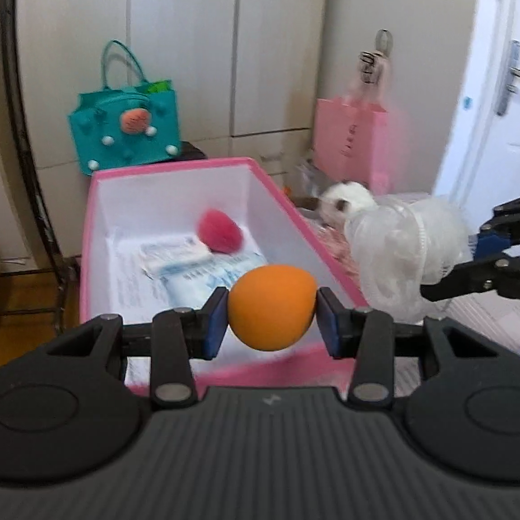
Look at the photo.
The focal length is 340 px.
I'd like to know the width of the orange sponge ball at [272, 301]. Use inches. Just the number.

1.5

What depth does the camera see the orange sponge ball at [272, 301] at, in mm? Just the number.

136

